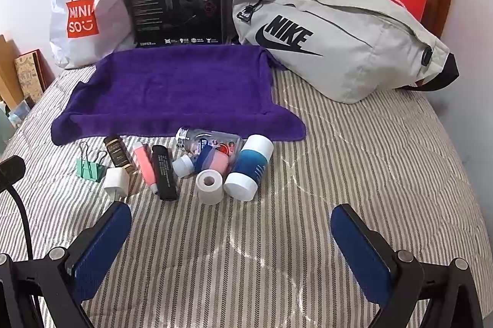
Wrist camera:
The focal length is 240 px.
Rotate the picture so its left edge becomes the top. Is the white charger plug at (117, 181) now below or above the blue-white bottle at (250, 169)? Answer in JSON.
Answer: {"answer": "above"}
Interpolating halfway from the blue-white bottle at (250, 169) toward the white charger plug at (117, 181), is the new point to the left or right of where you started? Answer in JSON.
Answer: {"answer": "left"}
